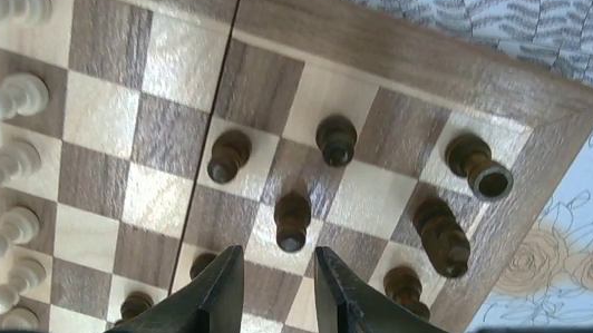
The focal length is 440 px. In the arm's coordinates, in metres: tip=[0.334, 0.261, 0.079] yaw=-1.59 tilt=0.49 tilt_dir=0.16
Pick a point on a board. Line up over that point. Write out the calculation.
Board: at (410, 58)
Going straight down, the gripper lands at: (280, 235)
Gap right in the image ≈ 0.046 m
Gap up in the image ≈ 0.063 m
Image right, in the arm's axes = (cos(yaw), sin(yaw)) = (cos(-1.59), sin(-1.59)) = (-0.019, -1.000)
Image up, in the arm's axes = (-sin(yaw), cos(yaw)) = (1.000, -0.019)
Move = gap right * image right + gap up * image up = 0.046 * (-0.019, -1.000) + 0.063 * (1.000, -0.019) = (0.062, -0.047) m
Target = tip + move = (0.334, 0.261) + (0.062, -0.047) = (0.396, 0.214) m
Length of the move = sqrt(0.062^2 + (-0.047)^2) = 0.078 m
Lined up before the move (within 0.02 m)? 0.078 >= 0.02, so no
